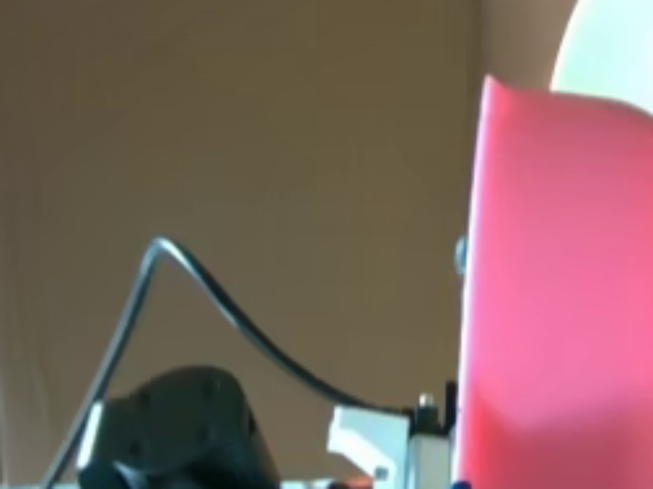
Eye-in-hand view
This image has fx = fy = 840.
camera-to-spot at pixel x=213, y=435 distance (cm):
34
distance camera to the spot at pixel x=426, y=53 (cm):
100
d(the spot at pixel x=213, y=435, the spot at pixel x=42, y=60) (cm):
76
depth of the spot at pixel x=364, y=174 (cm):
102
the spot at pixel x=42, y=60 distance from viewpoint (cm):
100
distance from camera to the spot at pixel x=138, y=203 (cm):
103
